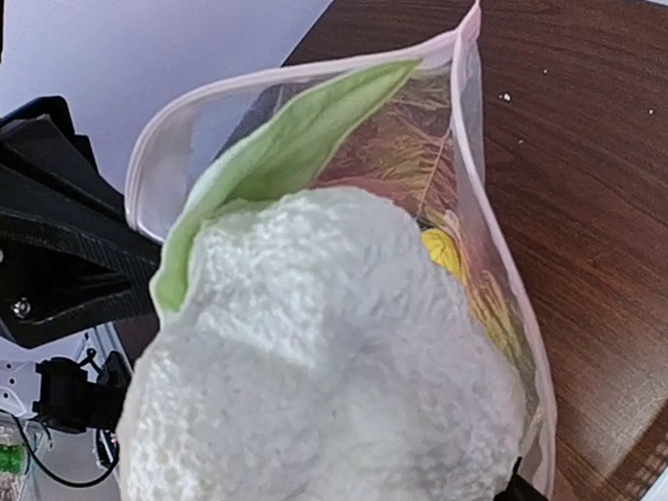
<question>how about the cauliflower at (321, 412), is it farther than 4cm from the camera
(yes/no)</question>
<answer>Yes.</answer>
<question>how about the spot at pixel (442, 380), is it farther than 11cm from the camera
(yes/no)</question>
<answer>No.</answer>
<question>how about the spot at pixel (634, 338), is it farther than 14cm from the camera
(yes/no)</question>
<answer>Yes.</answer>
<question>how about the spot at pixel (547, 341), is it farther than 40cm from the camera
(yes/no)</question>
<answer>No.</answer>
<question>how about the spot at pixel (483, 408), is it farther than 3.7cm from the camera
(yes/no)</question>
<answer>Yes.</answer>
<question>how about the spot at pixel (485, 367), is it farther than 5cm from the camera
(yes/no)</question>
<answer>Yes.</answer>
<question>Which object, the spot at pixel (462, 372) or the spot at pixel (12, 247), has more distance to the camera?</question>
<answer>The spot at pixel (12, 247).</answer>
